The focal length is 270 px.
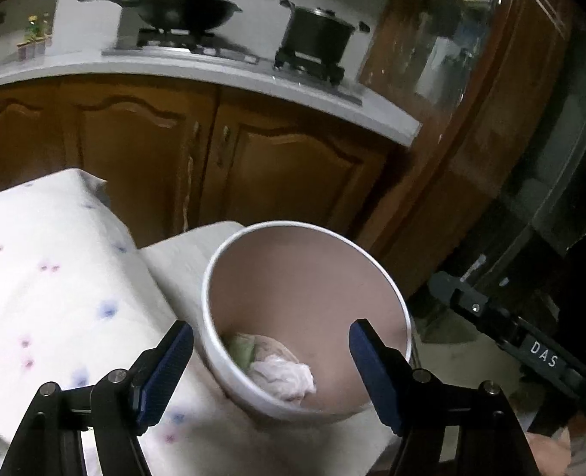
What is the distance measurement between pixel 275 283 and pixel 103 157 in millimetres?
612

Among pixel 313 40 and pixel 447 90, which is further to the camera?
pixel 313 40

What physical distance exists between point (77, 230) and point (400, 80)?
99.6 cm

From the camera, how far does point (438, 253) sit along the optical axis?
727mm

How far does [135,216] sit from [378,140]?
0.725m

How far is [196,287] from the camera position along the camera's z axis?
0.451 m

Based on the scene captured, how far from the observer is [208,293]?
189 mm

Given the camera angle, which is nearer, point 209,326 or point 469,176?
point 209,326

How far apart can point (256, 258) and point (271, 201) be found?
1.504 feet

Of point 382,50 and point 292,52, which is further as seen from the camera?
point 382,50

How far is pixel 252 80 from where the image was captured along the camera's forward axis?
1.597ft

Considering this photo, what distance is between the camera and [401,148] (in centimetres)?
66.2

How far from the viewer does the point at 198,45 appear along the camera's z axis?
580 millimetres

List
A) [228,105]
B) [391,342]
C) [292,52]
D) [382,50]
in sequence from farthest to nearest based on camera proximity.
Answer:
[382,50], [292,52], [228,105], [391,342]

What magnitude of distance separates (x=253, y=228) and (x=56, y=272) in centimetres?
19.5

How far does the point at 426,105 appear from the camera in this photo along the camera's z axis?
0.622 metres

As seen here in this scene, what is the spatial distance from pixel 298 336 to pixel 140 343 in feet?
0.794

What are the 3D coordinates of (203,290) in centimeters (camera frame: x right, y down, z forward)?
(-6.7, 3.9, 18.9)

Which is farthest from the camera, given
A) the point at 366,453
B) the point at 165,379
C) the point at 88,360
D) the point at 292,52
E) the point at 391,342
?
the point at 292,52

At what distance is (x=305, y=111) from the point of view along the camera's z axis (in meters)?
0.566

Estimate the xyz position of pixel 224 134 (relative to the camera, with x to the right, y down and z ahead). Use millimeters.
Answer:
(-158, -249, 584)

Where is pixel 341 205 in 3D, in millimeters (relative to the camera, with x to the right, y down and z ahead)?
(139, -93, 751)

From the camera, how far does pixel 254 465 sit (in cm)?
12.8
